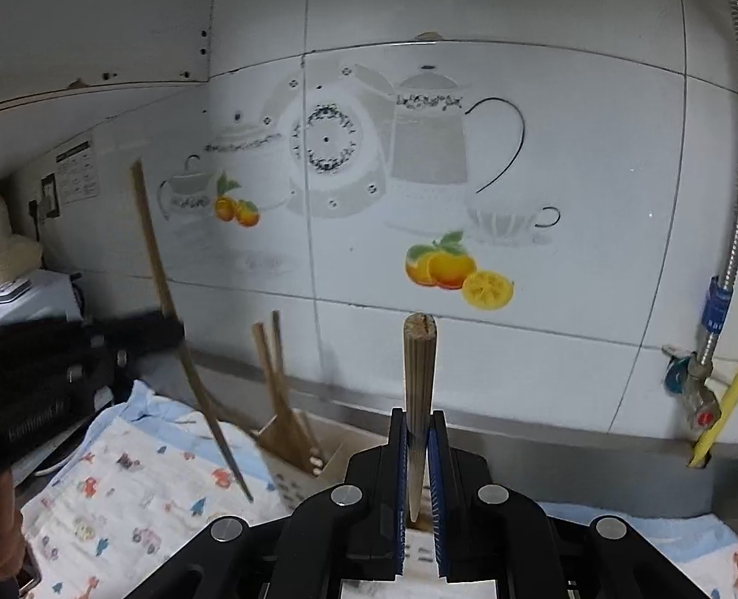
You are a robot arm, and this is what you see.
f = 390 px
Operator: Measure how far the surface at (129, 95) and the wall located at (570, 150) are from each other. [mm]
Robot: Roughly 429 mm
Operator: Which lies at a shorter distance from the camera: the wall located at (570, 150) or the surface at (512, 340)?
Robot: The wall located at (570, 150)
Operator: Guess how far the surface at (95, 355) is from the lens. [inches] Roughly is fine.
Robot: Roughly 5 in
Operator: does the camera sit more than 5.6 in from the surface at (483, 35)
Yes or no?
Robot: Yes
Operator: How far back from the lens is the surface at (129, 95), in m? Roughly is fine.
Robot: Roughly 0.31 m
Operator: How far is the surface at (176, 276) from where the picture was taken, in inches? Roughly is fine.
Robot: Roughly 19 in
